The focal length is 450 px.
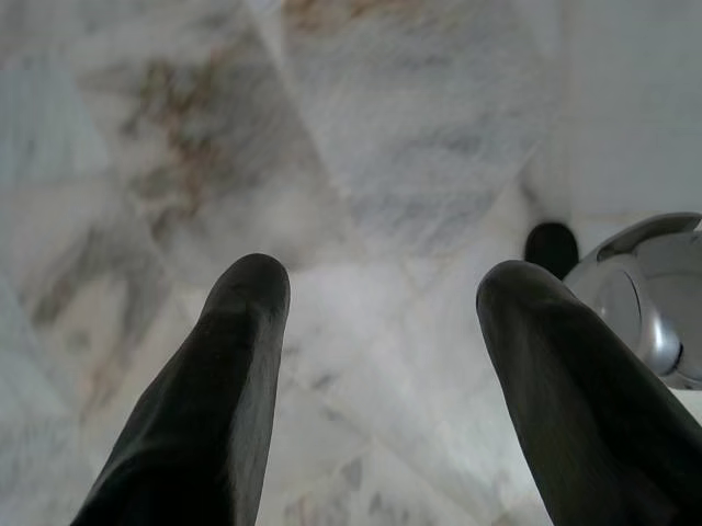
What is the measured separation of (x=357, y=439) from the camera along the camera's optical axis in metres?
0.696

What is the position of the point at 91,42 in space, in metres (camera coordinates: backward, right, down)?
(-0.763, -0.450, -0.383)

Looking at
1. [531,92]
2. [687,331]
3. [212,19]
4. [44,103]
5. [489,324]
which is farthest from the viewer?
[44,103]

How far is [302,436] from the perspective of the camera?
0.716 meters

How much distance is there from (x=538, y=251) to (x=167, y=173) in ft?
1.859

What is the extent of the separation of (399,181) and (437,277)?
0.479ft

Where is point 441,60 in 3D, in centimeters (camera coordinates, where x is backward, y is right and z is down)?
(-59.6, 11.7, -27.3)

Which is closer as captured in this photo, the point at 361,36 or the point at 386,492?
the point at 361,36

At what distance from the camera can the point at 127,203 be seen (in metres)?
0.747

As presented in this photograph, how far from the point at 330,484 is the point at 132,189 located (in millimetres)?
583

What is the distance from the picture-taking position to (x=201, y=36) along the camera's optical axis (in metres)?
0.664

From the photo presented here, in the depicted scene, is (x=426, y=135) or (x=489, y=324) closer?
(x=489, y=324)

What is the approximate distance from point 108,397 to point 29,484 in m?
0.287

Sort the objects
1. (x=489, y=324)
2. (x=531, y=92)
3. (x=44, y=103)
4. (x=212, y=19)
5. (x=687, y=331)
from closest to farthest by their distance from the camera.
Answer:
(x=489, y=324), (x=687, y=331), (x=531, y=92), (x=212, y=19), (x=44, y=103)

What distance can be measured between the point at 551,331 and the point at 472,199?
56.5 cm

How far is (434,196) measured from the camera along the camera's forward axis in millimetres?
621

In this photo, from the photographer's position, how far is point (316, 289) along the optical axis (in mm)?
674

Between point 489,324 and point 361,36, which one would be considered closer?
point 489,324

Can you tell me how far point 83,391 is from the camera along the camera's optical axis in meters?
0.827

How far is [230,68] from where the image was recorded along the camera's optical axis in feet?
2.156

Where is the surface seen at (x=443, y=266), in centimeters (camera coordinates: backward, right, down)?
(-63.3, 12.6, 0.3)

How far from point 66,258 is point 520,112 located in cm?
79.4

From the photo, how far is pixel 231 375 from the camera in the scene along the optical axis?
0.061 m
